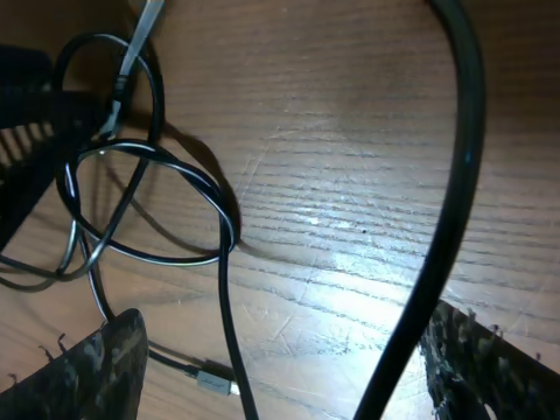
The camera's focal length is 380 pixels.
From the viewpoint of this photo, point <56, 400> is 65 millimetres away.
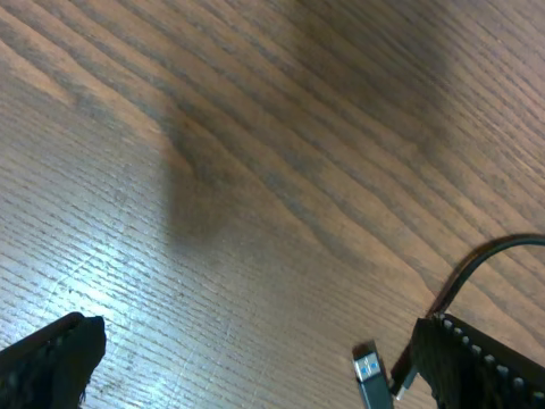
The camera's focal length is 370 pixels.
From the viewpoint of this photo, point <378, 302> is 196 millimetres away.
